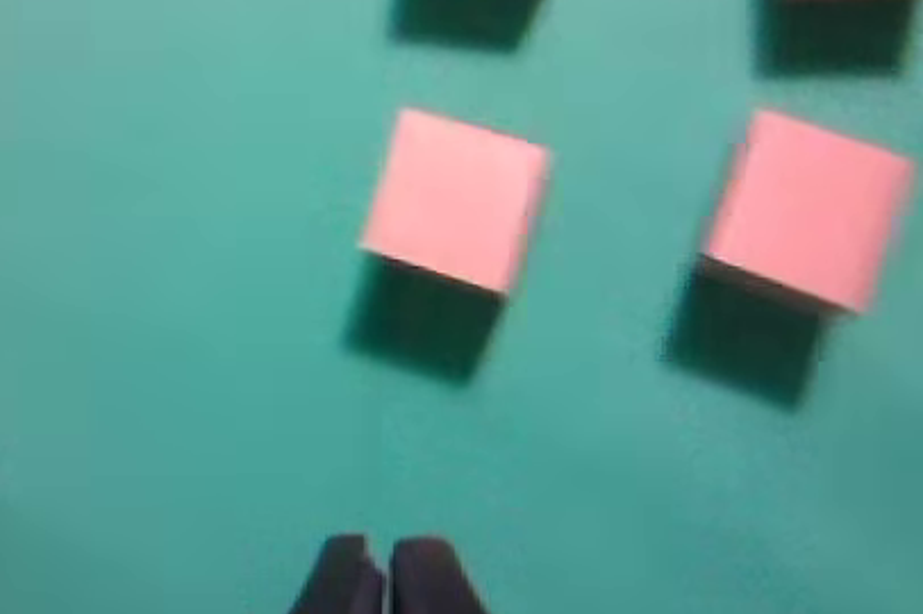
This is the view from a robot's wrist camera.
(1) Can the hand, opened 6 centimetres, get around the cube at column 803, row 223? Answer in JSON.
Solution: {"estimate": true}
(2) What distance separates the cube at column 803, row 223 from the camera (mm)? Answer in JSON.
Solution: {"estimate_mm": 217}
